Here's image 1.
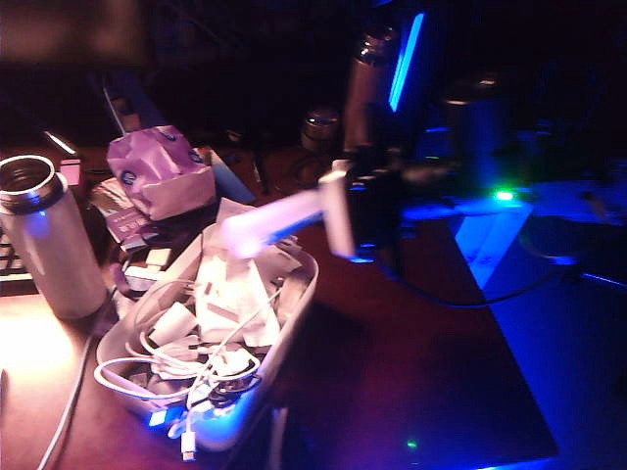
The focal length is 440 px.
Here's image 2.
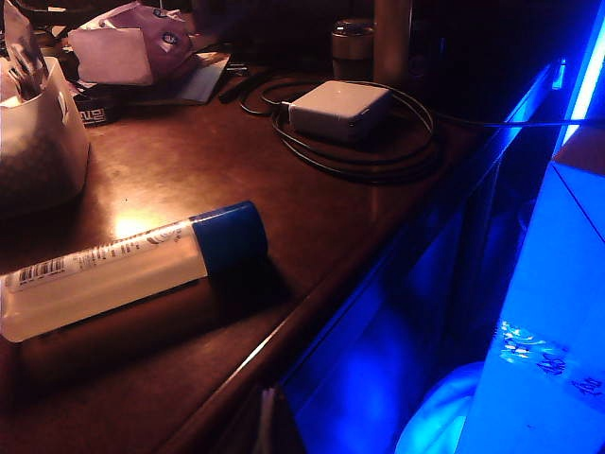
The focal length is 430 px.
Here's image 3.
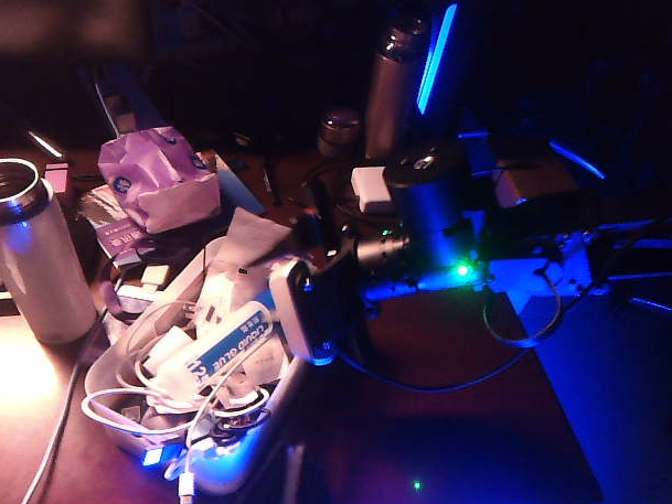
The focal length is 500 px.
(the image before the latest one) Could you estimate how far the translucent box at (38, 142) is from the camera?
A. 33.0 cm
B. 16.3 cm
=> A
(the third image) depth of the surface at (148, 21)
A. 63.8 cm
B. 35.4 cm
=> A
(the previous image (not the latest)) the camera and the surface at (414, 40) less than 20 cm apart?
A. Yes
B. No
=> B
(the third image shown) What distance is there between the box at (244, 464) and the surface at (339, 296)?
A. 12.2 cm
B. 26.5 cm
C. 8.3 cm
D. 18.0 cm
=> D
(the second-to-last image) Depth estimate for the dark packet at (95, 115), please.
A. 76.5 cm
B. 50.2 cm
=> B
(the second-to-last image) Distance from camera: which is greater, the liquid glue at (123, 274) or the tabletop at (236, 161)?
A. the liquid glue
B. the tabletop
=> B
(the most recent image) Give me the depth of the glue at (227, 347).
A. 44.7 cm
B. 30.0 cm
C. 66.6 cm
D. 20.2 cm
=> A
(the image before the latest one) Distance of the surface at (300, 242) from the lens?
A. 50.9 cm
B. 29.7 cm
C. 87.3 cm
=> B
